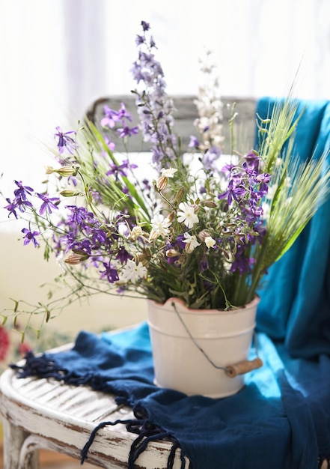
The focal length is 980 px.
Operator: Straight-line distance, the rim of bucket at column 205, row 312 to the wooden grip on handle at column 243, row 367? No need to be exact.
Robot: 0.1 metres
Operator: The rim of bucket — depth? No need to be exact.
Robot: 1.3 metres
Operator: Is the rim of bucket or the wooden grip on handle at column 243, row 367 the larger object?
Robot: the rim of bucket
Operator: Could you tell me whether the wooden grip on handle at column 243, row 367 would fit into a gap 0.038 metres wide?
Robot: yes
